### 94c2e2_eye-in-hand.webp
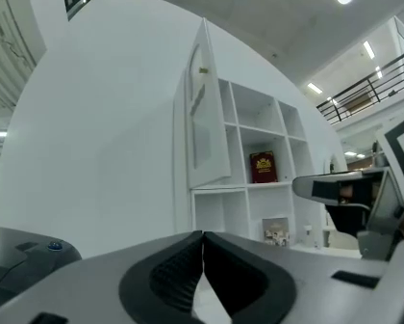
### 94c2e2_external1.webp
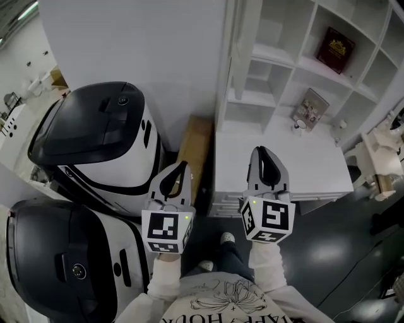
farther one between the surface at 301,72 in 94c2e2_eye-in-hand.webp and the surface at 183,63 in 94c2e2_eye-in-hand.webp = The surface at 301,72 in 94c2e2_eye-in-hand.webp.
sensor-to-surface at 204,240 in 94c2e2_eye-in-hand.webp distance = 4.0 inches.
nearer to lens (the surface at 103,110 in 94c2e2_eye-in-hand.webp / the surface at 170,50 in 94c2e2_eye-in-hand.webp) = The surface at 103,110 in 94c2e2_eye-in-hand.webp.
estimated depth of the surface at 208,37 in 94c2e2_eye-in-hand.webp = 16.2 inches.
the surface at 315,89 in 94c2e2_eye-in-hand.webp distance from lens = 177.2 inches.
